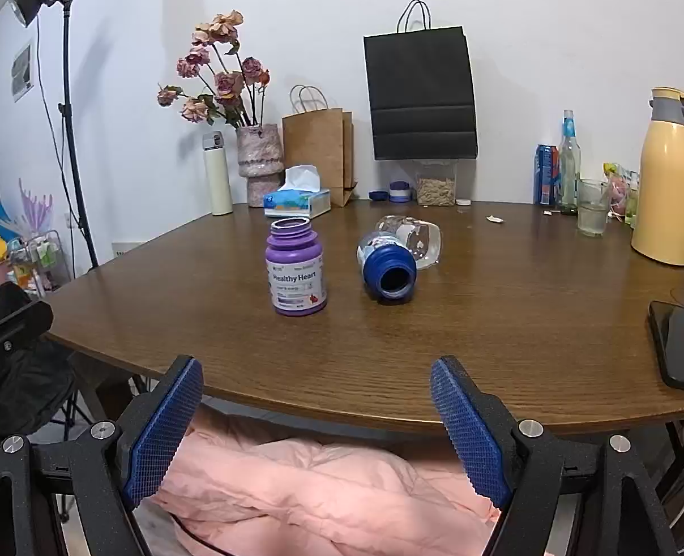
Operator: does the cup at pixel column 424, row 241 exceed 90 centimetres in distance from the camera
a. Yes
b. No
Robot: b
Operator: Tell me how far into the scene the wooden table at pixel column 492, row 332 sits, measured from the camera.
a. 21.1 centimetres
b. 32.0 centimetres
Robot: b
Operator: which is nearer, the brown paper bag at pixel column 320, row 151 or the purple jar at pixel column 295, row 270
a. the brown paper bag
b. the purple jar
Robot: b
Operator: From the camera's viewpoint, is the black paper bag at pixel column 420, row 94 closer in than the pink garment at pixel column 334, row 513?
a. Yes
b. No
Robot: b
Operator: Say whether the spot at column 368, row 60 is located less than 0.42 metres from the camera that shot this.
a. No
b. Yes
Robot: a
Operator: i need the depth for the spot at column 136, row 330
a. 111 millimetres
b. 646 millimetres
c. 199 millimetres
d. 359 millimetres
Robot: d
